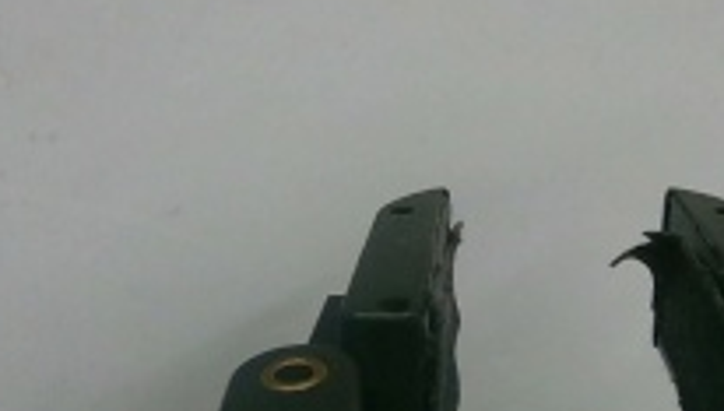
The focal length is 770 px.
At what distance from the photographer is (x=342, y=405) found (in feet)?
0.236

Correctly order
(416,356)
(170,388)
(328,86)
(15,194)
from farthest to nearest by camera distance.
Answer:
(328,86) → (15,194) → (170,388) → (416,356)

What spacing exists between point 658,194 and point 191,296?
105 millimetres

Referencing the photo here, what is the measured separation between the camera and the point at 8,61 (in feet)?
0.598

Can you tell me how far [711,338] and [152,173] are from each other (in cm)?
11.9

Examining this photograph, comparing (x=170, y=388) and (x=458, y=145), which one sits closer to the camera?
(x=170, y=388)

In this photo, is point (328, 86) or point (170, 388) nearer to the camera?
point (170, 388)

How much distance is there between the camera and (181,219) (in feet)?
0.528

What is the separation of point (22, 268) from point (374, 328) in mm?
95

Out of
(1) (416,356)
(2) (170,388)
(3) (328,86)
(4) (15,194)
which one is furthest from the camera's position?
(3) (328,86)

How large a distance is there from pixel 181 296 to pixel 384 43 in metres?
0.081

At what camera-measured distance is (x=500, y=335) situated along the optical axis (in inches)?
5.83

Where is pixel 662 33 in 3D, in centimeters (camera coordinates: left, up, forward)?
(-8.3, 4.8, 20.3)

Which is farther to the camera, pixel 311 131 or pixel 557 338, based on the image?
pixel 311 131

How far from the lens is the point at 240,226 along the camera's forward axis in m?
0.160

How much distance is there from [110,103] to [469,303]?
8.8 cm

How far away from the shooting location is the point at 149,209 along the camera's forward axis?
0.162 m

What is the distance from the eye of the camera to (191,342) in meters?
0.145

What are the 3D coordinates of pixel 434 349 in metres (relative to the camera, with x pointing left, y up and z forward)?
(-0.008, -0.016, 0.083)

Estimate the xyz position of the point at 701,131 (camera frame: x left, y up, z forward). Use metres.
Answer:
(-0.086, 0.019, 0.183)

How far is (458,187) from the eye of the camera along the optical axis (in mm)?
169

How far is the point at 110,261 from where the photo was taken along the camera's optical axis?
0.155m

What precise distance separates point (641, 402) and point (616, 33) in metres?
0.106
